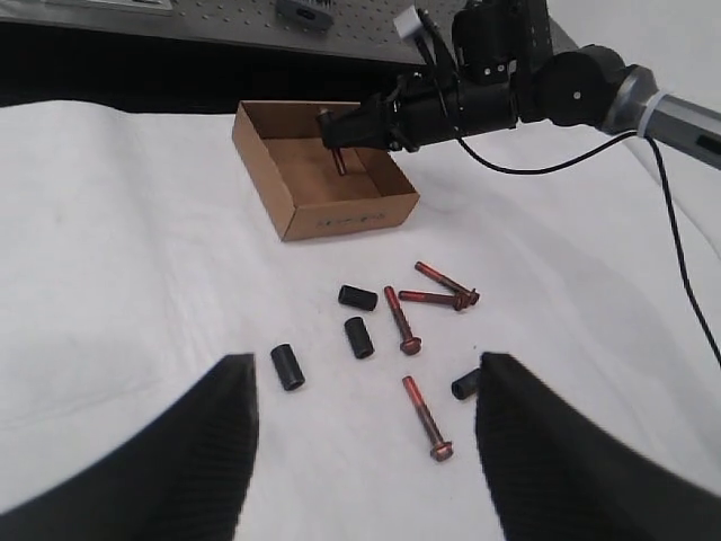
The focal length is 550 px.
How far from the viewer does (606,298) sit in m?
0.655

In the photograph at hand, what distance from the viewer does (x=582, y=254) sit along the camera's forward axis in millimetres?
692

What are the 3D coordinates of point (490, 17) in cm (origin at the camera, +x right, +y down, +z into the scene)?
(10.1, -17.8, 43.7)

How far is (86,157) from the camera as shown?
48.3cm

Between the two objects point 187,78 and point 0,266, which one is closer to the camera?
point 0,266

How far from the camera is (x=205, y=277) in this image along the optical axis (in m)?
0.470

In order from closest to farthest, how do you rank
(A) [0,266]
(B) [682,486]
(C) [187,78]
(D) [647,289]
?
(B) [682,486] → (A) [0,266] → (C) [187,78] → (D) [647,289]

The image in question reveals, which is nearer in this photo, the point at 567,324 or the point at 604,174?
the point at 567,324

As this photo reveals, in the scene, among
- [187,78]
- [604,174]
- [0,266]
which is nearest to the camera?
[0,266]

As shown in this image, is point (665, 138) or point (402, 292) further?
point (402, 292)

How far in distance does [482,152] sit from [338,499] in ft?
1.643

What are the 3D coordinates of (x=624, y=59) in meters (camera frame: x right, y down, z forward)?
(0.426, -0.303, 0.909)

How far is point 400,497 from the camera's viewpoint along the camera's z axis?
41.5 cm

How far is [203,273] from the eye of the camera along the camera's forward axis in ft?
1.547

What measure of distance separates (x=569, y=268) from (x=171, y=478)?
65.2 centimetres

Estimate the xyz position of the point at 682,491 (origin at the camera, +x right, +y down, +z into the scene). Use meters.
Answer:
(0.039, 0.030, 0.069)

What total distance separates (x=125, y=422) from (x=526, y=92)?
0.389 metres

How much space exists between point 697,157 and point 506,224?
0.265 meters

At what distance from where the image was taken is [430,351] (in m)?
0.510

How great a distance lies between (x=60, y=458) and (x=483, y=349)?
1.174 feet

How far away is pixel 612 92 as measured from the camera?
425 millimetres

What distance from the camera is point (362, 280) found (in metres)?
0.533

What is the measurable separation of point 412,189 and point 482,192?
0.523 ft
